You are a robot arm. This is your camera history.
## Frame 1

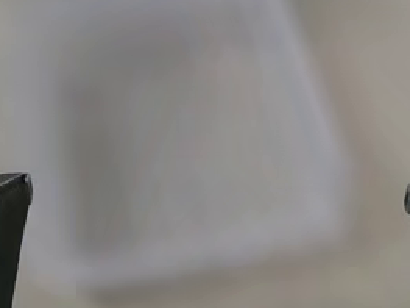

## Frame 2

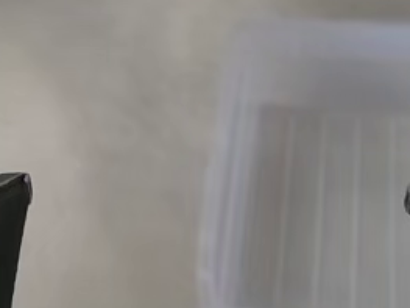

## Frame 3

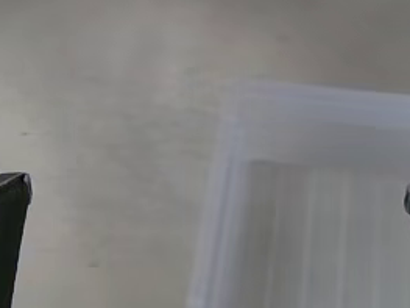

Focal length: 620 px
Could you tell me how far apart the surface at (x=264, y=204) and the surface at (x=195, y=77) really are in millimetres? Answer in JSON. {"answer_mm": 72}
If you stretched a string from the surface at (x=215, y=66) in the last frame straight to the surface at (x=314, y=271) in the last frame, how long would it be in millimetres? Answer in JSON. {"answer_mm": 106}
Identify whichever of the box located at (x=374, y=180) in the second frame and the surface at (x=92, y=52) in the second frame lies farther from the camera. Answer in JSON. {"answer": "surface at (x=92, y=52) in the second frame"}
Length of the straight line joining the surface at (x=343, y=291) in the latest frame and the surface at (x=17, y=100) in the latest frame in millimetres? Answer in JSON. {"answer_mm": 168}
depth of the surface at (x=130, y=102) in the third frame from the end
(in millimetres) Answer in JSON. {"answer_mm": 254}
